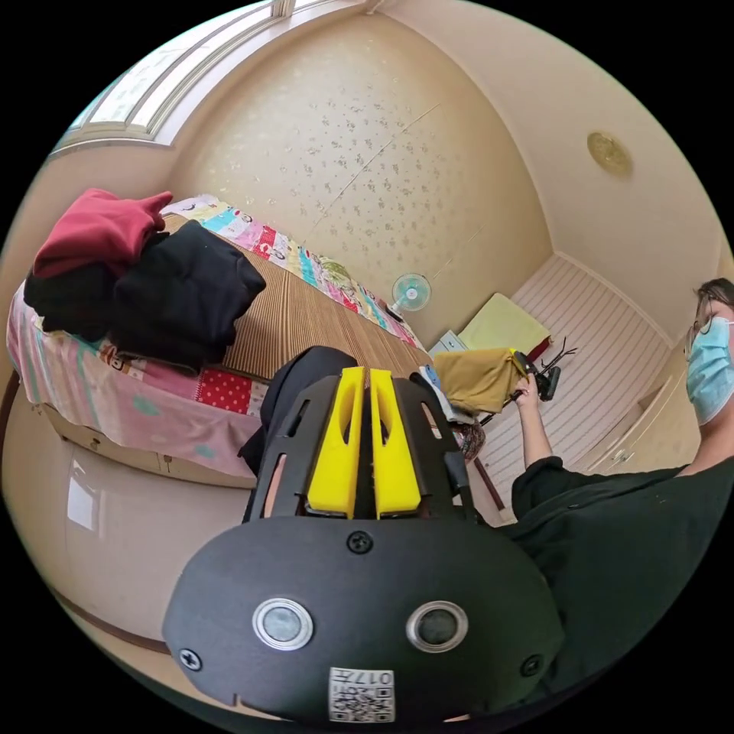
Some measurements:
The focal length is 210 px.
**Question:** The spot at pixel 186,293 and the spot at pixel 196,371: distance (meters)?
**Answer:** Roughly 0.18 metres

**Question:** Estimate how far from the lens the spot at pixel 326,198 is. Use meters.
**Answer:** Roughly 1.64 metres

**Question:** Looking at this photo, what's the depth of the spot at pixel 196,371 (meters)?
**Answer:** Roughly 0.40 metres

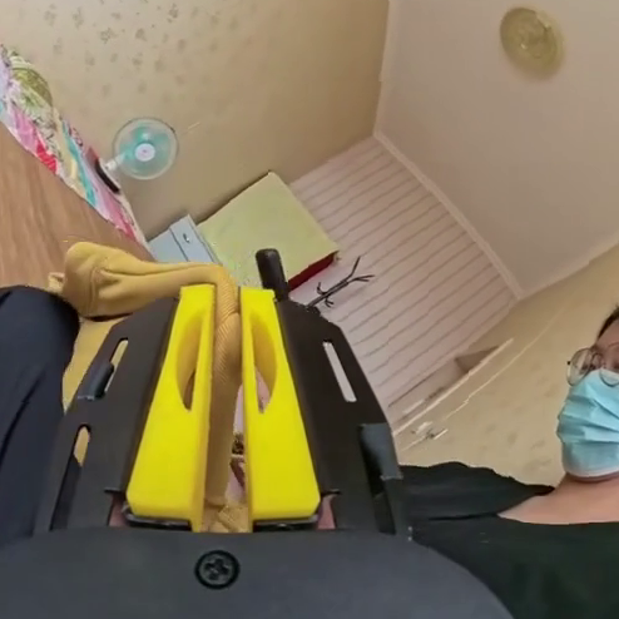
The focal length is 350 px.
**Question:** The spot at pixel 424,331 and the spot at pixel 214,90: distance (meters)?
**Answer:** Roughly 3.10 metres

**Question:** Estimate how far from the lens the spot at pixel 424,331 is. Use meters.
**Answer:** Roughly 3.81 metres

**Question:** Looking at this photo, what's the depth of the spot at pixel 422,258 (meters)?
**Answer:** Roughly 3.95 metres

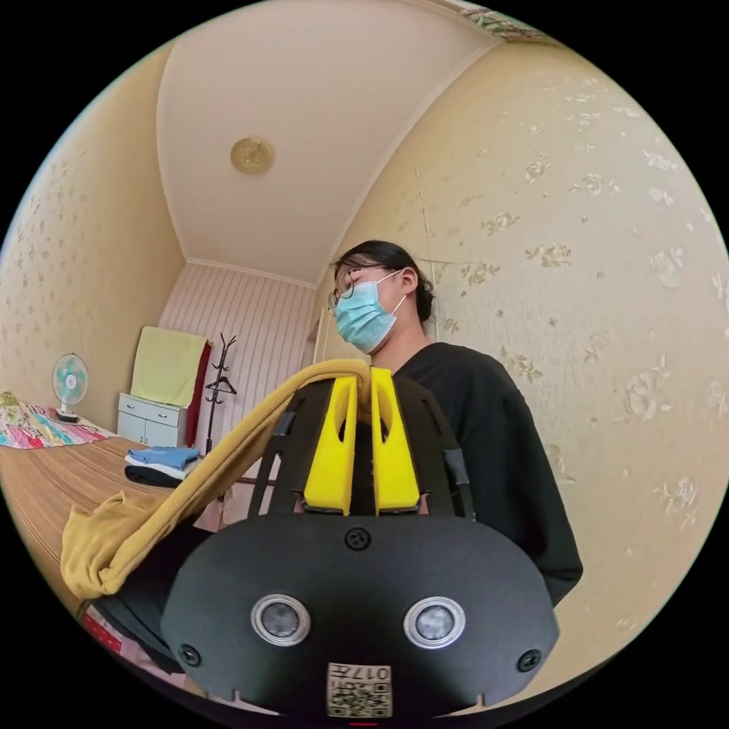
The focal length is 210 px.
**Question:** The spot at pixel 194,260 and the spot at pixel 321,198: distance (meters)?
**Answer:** Roughly 2.80 metres

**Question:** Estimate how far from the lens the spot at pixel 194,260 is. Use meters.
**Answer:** Roughly 2.86 metres

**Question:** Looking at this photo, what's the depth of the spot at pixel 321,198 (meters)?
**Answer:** Roughly 2.06 metres

